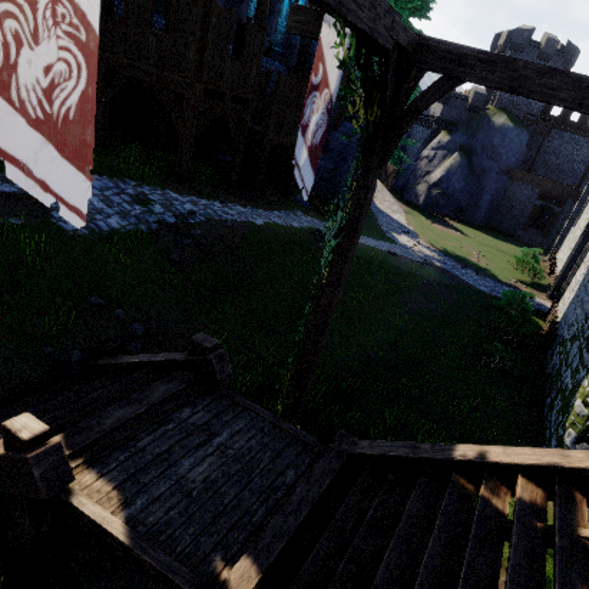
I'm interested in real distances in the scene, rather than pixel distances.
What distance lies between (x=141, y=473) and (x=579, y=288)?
20739mm

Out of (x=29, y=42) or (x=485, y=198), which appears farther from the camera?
(x=485, y=198)

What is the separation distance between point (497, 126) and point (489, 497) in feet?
163

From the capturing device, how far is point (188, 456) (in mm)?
5817

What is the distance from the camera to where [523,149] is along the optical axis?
4739cm

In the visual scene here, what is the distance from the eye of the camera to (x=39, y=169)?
3.14 m

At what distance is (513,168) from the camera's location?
152ft

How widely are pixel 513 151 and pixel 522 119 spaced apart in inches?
162

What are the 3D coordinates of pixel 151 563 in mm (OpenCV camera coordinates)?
(-1444, 2725, 4343)

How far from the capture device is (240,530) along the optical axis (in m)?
4.95

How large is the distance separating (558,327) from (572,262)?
10027mm

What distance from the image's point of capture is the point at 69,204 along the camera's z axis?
11.2 ft

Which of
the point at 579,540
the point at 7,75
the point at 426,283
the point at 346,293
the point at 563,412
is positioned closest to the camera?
the point at 7,75

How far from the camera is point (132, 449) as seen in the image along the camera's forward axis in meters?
5.71

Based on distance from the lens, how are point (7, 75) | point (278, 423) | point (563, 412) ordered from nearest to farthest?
point (7, 75) < point (278, 423) < point (563, 412)

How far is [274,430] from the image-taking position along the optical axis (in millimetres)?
6712

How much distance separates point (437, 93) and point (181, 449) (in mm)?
5765

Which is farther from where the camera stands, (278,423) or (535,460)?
(278,423)

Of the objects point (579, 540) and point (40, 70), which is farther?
point (579, 540)

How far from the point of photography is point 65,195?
3.37m

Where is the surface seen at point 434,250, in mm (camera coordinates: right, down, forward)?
(9821, -2836, 32386)

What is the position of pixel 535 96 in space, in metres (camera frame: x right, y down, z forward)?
(2.90, -2.32, 5.76)

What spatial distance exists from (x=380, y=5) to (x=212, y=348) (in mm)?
4944
